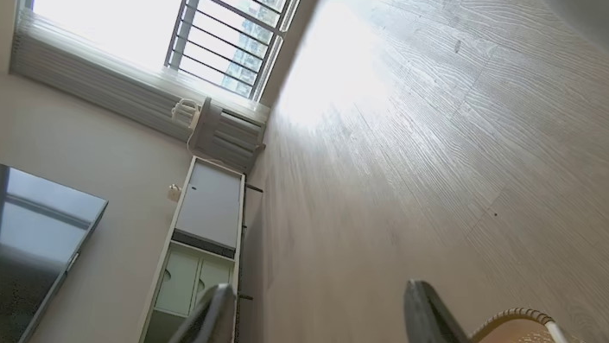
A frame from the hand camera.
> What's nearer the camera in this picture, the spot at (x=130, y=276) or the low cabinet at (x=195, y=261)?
low cabinet at (x=195, y=261)
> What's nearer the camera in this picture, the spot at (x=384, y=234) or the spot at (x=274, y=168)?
spot at (x=384, y=234)
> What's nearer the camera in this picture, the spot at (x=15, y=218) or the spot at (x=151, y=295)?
spot at (x=151, y=295)
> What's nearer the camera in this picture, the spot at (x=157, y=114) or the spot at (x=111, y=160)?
spot at (x=111, y=160)
